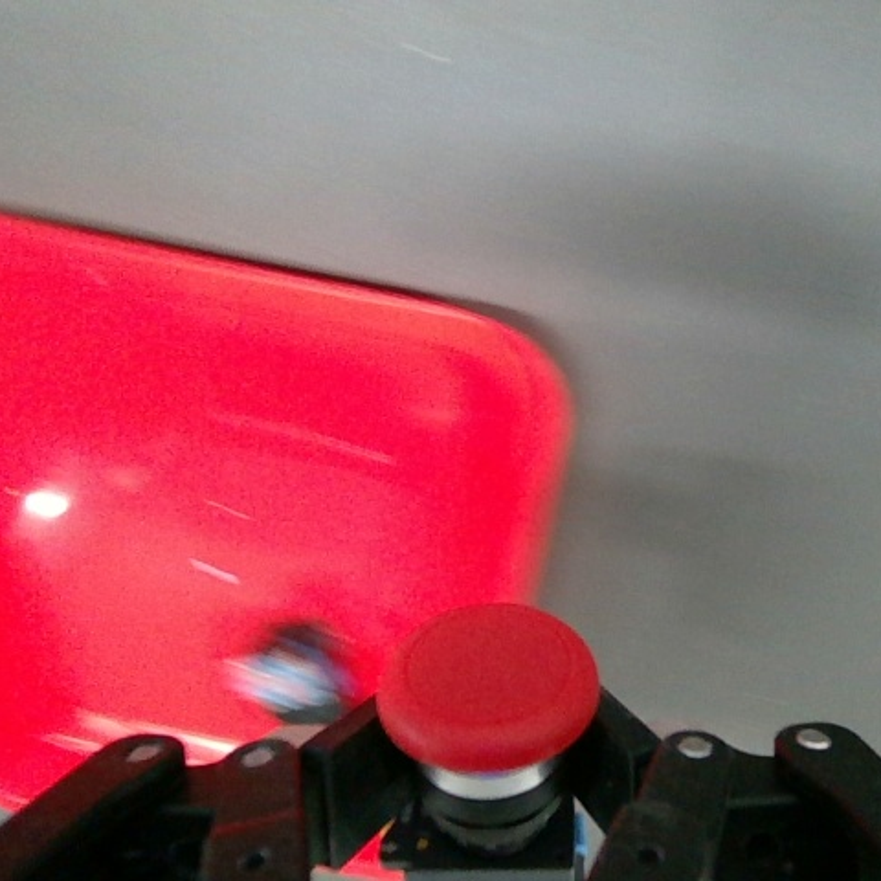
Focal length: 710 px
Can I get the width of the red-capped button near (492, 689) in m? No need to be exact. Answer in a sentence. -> From the image, the width of the red-capped button near (492, 689) is estimated at 0.04 m.
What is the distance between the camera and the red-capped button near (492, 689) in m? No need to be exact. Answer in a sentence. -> Measured from the camera, the red-capped button near (492, 689) is 0.11 m away.
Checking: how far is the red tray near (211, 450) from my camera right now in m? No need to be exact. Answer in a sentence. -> The red tray near (211, 450) lies at roughly 0.29 m from the camera.
